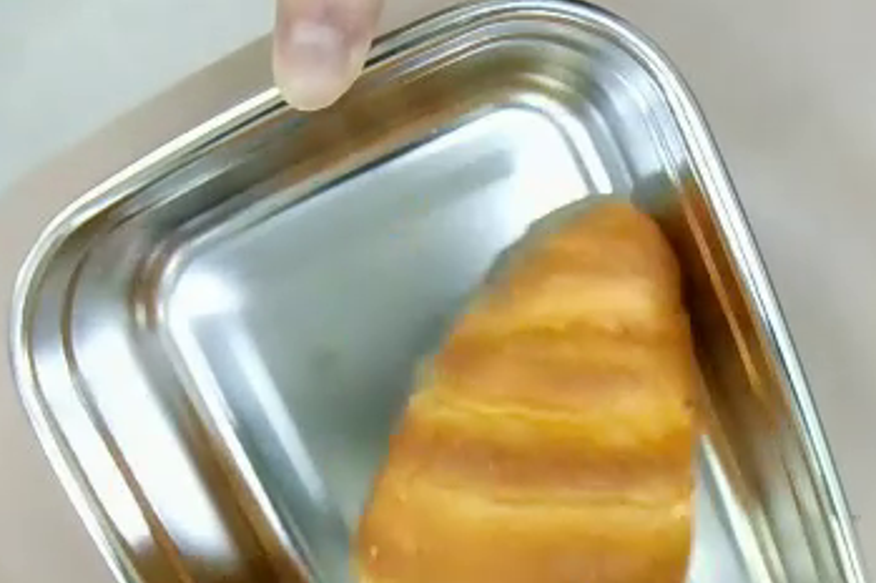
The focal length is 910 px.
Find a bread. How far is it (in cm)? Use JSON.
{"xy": [533, 521], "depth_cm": 16.6}
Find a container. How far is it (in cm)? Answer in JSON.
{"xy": [119, 295], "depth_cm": 18.1}
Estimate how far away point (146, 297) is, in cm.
19.1
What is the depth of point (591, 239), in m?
0.166
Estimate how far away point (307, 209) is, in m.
0.194
